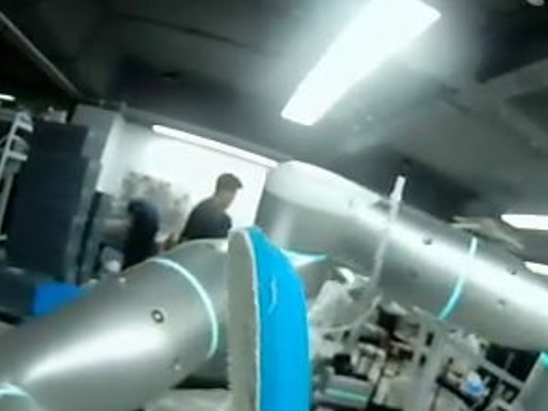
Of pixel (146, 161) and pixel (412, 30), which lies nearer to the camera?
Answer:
pixel (412, 30)
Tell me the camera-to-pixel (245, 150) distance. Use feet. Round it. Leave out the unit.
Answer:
16
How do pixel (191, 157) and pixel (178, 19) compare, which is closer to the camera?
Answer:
pixel (178, 19)
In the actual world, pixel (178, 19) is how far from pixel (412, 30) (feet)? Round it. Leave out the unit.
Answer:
8
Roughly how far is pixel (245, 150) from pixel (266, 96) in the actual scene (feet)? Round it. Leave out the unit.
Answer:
3
